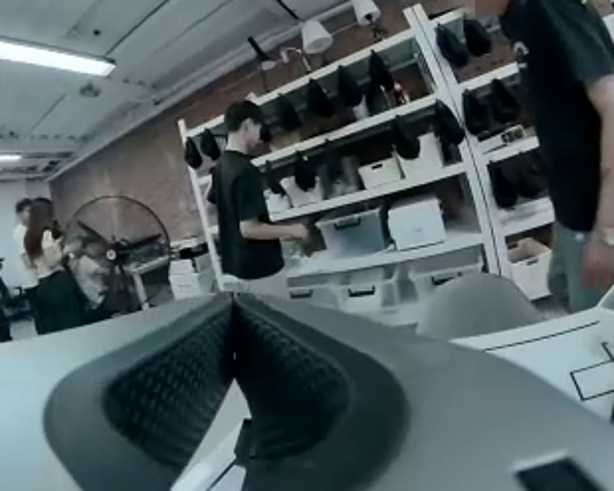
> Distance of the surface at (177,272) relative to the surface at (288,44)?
Around 2.74 m.
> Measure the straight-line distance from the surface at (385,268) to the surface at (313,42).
Around 1.69 m.
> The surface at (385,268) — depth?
Around 2.21 m.
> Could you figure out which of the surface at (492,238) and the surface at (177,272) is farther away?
The surface at (177,272).
